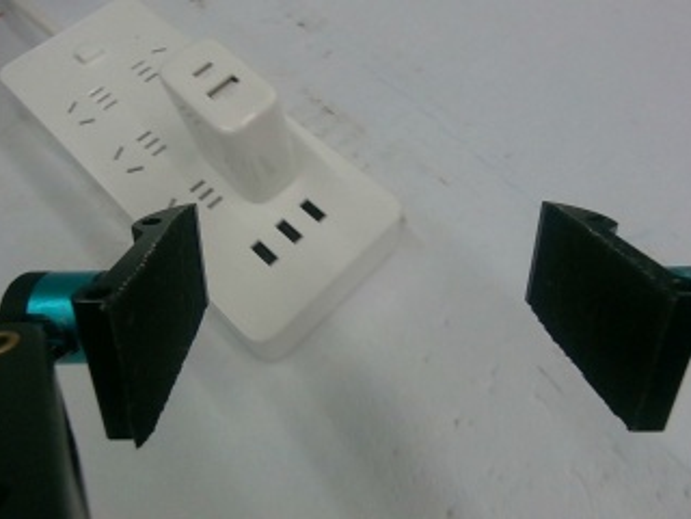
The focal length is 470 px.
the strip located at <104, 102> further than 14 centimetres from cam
yes
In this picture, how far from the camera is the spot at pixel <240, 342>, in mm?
207 millimetres
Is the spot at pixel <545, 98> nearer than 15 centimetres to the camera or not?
no
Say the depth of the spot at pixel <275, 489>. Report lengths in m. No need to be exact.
0.18 metres
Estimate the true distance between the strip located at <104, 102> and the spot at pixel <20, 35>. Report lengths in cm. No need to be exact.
13 centimetres
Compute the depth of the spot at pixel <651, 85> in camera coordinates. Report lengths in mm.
271 millimetres
